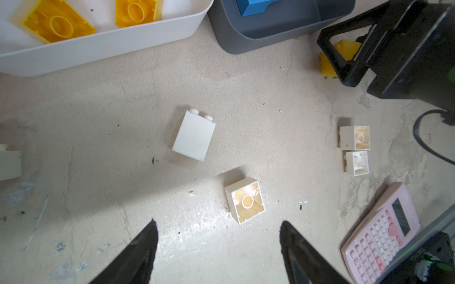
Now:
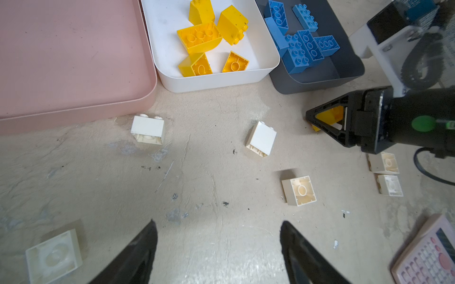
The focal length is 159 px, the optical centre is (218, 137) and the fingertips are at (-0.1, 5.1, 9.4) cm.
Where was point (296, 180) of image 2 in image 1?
[239, 190]
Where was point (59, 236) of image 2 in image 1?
out of view
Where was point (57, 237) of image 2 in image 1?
out of view
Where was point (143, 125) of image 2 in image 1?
out of view
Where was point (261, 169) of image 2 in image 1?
[196, 177]
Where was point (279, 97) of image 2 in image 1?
[226, 61]
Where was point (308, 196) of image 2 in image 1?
[254, 208]
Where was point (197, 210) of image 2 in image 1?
[102, 255]
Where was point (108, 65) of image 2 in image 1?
out of view
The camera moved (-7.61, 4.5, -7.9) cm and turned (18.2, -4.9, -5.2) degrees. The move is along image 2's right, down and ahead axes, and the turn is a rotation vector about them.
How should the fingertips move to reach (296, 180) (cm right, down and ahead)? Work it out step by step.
Match in image 1: (239, 190)
Lens distortion: small
Corrected for the turn = (239, 190) rotated by (-18.2, 4.9, 5.2) degrees = (250, 260)
Shift in y = 260 − 180 = 80 px
Pixels from centre = 260 − 137 = 123 px
Depth = (focal length × move down − pixels from centre × move ahead) / shift = (159 × 4.5 − 123 × (-7.9)) / 80 = (715.5 − (-971.7)) / 80 = 1687.2 / 80 = 21.1 cm
Right of the camera ≈ 10.3 cm
Down from the camera ≈ 5.4 cm
From the fingertips = (right, down, depth) − fingertips = (10.3, 5.4, 21.1) − (-0.1, 5.1, 9.4) = (10.4, 0.3, 11.7) cm
Would the fingertips close on that exact spot? no
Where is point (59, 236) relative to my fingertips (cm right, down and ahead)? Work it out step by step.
Match in image 1: out of view, so can't triangulate
Estimated depth ≈ 14.5 cm
Right of the camera ≈ -14.5 cm
Down from the camera ≈ 8.6 cm
From the fingertips = (right, down, depth) − fingertips = (-14.5, 8.6, 14.5) − (-0.1, 5.1, 9.4) = (-14.4, 3.5, 5.1) cm
Would the fingertips close on that exact spot? no
